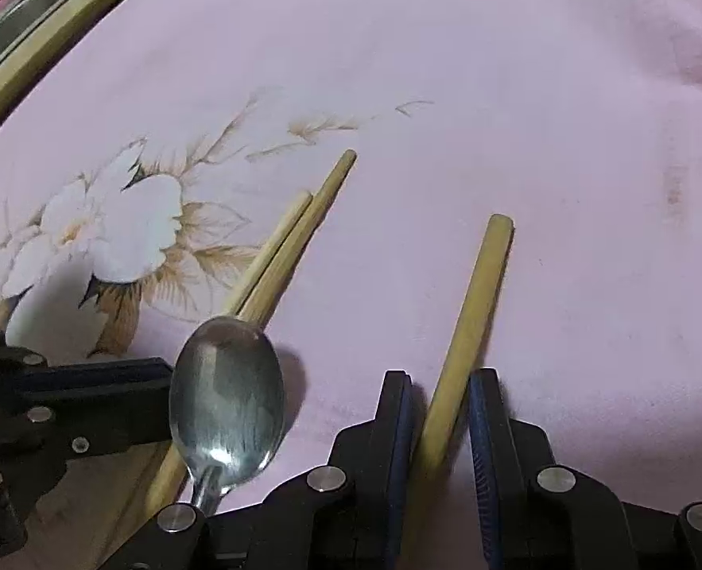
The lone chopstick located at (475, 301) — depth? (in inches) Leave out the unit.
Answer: 5.0
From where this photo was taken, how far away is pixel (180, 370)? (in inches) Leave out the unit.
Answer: 4.9
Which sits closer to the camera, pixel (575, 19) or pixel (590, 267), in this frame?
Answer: pixel (590, 267)
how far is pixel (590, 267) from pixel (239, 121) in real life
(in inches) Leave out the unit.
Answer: 5.9
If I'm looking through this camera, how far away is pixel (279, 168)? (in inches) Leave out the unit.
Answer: 6.9
